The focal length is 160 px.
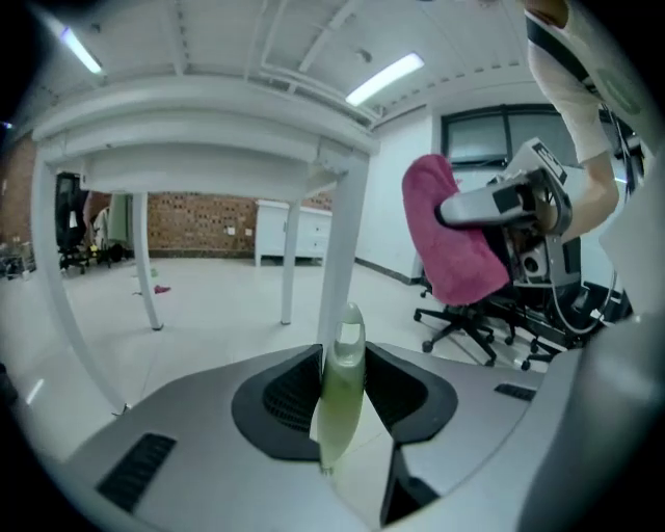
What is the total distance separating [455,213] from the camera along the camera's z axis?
105mm

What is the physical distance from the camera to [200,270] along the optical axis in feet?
4.416

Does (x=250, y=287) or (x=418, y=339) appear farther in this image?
(x=250, y=287)

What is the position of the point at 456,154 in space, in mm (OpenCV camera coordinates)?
(1665, -1586, 1626)

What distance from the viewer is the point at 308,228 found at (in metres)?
2.000

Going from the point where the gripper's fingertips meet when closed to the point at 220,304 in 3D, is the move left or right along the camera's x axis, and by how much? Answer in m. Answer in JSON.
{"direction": "left", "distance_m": 0.799}

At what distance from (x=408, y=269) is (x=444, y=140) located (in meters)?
2.017

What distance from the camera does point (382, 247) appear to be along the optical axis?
245.5 centimetres

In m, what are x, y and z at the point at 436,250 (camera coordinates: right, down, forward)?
(0.084, -0.013, 0.121)

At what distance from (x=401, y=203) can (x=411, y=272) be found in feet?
3.361

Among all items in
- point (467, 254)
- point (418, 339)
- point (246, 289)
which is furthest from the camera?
point (246, 289)

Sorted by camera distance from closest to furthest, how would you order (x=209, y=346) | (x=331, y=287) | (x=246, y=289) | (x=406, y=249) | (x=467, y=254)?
(x=467, y=254), (x=331, y=287), (x=209, y=346), (x=246, y=289), (x=406, y=249)

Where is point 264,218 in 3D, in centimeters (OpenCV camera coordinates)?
(-87.5, -55.9, 170.5)

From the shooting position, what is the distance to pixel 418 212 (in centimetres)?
12.8

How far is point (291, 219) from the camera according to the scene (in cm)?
73.6

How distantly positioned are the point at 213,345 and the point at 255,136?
0.824 m

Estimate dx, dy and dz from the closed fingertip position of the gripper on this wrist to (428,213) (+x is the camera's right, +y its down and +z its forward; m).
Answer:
(0.070, -0.099, 0.013)

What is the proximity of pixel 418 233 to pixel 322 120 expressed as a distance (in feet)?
0.806

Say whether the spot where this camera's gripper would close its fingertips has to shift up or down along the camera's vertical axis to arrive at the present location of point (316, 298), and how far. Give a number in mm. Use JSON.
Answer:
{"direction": "down", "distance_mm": 212}

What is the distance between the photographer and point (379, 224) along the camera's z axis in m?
2.510

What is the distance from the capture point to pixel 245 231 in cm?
199.4

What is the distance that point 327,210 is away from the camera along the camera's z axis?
2.578 meters

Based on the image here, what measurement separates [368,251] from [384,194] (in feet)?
3.314

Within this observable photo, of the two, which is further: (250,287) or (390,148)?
(390,148)

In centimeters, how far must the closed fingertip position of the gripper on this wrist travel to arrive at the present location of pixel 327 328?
30.0

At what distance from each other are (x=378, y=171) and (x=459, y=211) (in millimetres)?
2928

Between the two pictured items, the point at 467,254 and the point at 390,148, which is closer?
the point at 467,254
